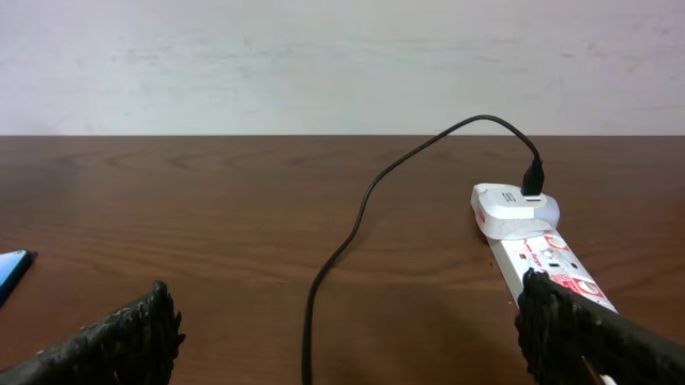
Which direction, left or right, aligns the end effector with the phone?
left
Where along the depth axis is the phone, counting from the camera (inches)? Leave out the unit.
14
